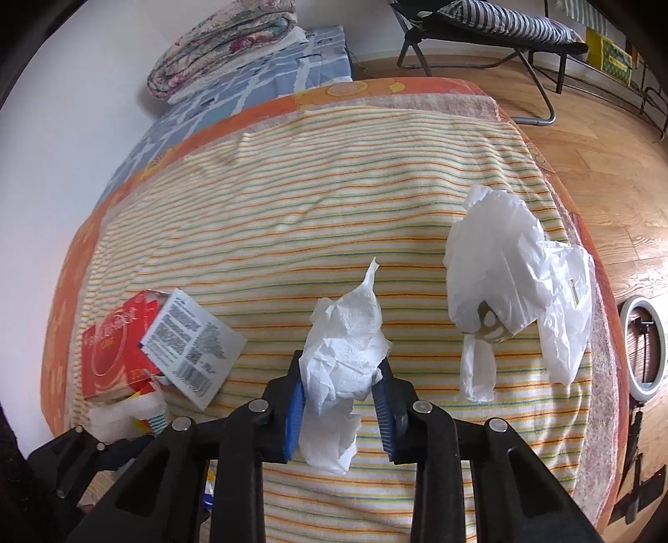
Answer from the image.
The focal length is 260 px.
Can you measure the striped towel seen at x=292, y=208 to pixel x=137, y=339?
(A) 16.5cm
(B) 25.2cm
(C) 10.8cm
A
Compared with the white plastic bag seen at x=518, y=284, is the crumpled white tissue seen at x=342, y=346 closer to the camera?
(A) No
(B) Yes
A
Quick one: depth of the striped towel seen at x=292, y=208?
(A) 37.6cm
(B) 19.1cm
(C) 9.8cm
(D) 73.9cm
B
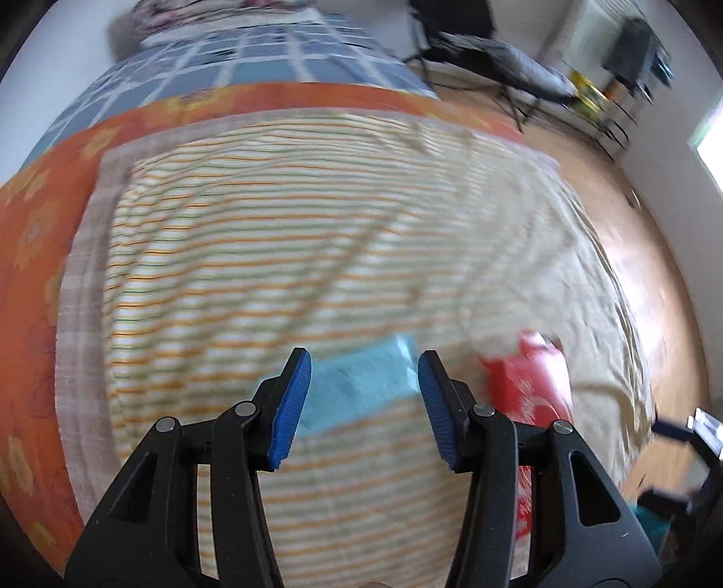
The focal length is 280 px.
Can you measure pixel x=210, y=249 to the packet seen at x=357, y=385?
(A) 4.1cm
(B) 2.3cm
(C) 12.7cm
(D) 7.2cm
C
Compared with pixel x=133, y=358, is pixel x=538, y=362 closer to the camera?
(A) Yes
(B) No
B
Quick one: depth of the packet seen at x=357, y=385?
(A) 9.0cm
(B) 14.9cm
B
